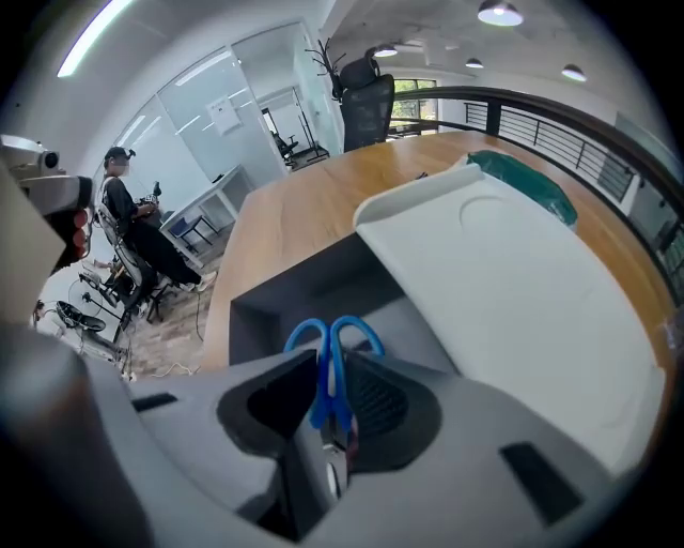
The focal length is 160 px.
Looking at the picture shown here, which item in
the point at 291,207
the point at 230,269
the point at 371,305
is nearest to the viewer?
the point at 371,305

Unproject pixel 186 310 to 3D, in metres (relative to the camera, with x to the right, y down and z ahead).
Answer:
(-1.813, 0.466, 1.521)

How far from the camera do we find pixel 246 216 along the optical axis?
1.290ft

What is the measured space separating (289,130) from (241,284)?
5505 mm

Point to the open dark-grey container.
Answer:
[273,303]

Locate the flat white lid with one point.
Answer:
(512, 278)

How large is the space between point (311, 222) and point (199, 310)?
195.4 centimetres

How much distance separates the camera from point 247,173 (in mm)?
2023

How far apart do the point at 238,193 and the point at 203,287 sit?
1.541m

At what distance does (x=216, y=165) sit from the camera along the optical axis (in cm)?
176.2

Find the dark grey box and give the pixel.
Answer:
(298, 294)

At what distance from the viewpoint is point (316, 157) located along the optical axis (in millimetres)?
3564

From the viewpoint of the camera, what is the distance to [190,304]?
1.568 meters

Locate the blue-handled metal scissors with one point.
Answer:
(332,346)

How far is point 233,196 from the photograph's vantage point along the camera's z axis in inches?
85.88

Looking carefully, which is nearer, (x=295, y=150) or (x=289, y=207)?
(x=289, y=207)

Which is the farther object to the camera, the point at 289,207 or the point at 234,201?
the point at 234,201

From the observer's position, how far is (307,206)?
0.315 meters

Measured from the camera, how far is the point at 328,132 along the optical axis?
2.263m

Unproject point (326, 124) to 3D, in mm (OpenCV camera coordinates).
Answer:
(-146, -2497, 2150)

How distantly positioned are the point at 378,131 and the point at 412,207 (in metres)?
0.761
